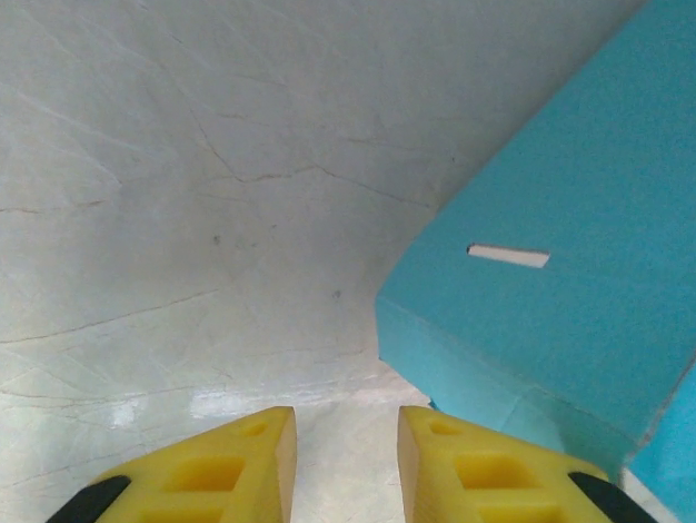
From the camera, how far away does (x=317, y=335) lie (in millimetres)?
210

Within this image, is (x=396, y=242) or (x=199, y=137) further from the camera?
(x=396, y=242)

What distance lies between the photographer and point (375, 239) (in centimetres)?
21.1

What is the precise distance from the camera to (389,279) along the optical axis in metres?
0.201

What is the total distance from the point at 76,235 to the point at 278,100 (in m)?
0.101

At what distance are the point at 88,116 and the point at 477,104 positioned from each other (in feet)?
0.570

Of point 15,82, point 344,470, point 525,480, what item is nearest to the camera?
point 525,480

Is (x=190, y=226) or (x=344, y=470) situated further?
(x=344, y=470)

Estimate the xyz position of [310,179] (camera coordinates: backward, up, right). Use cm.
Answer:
(-19.9, 3.7, -1.7)

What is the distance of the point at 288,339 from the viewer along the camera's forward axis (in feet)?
0.678

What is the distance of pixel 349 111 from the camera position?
0.653 feet

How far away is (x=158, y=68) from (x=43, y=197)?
0.227 ft

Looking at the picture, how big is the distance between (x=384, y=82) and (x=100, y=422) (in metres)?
0.199

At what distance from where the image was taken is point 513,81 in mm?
218

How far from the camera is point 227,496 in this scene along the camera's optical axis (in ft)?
0.191

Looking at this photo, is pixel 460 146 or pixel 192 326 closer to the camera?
pixel 192 326

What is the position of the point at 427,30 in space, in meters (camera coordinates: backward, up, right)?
(-0.203, 0.107, 0.037)

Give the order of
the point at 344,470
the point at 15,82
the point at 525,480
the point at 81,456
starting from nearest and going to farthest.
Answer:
1. the point at 525,480
2. the point at 15,82
3. the point at 81,456
4. the point at 344,470

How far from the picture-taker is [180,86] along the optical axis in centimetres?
17.9

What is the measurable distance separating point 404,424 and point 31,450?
0.604 ft

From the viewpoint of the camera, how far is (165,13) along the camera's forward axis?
6.84 inches

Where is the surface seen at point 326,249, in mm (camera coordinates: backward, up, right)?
(-205, 5, -10)

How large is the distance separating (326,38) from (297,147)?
0.049 meters
